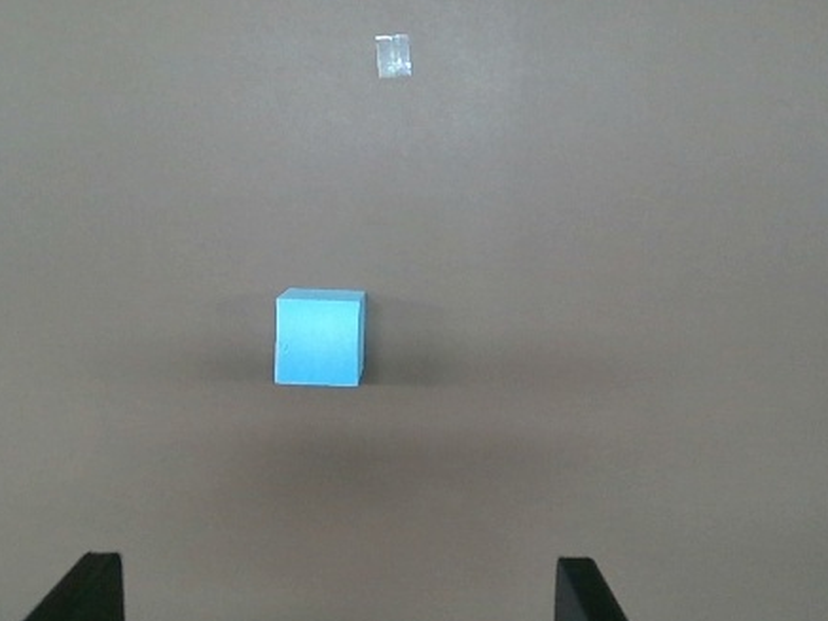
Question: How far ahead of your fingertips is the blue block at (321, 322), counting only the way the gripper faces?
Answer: 352 mm

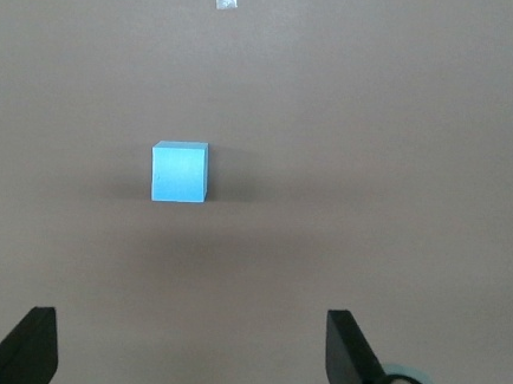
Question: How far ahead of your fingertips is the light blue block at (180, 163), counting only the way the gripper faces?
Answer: 352 mm

